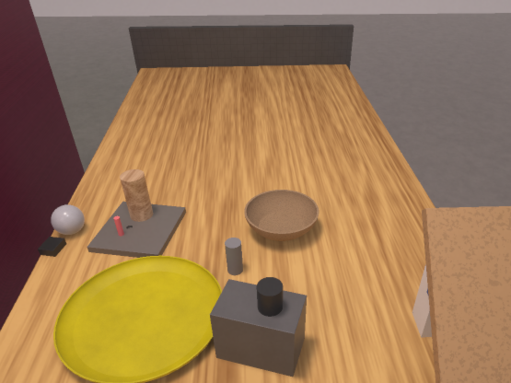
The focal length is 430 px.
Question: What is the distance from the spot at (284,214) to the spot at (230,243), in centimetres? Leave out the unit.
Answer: 13.8

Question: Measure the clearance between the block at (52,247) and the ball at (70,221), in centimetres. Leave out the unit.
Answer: 0.8

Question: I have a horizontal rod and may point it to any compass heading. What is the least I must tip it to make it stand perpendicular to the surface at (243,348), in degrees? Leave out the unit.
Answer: 0

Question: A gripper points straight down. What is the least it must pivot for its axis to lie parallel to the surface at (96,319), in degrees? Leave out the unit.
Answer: 90

